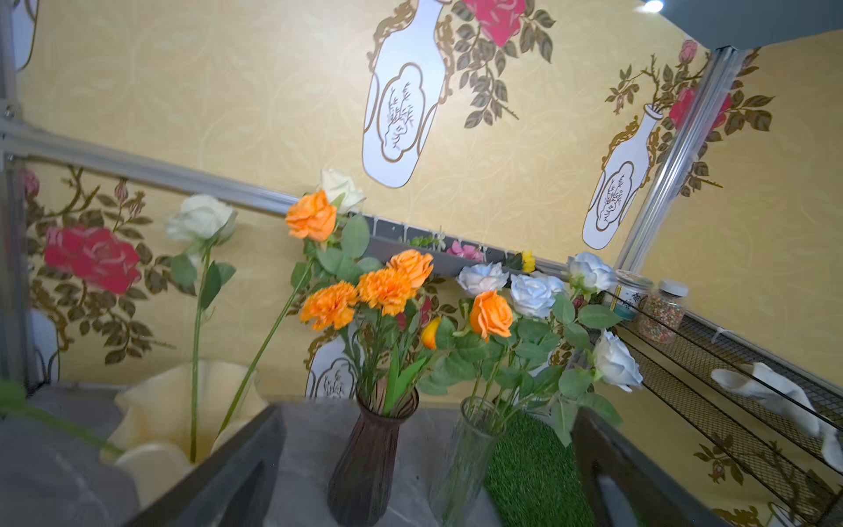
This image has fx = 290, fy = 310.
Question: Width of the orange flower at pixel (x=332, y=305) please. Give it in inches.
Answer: 2.8

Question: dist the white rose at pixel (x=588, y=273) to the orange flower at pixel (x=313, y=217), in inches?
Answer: 16.9

